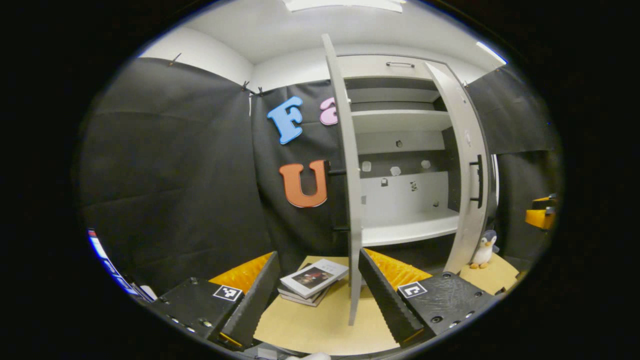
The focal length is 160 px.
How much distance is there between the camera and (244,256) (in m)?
0.776

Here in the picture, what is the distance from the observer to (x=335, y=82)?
194 mm

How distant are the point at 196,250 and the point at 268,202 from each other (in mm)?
593

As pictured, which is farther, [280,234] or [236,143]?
[280,234]

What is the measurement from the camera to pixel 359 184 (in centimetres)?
19.7

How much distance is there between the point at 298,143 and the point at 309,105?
0.296m

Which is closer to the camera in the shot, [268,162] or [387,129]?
[387,129]

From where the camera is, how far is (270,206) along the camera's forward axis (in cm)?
102.9

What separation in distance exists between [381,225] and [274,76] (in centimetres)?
169.1

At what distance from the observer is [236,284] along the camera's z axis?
7.7 cm

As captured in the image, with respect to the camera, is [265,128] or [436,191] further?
[265,128]

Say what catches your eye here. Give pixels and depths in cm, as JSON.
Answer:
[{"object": "pale grey cabinet", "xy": [400, 150], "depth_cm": 64.5}]

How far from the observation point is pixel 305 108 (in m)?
0.937

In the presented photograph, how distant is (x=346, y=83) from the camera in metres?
0.449

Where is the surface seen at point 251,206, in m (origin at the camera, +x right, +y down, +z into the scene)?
(-0.412, 0.164, 0.892)

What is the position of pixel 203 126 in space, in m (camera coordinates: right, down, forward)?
(-0.591, -0.324, 0.611)

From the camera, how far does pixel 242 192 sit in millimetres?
843

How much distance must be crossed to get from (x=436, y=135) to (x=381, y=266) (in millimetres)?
782
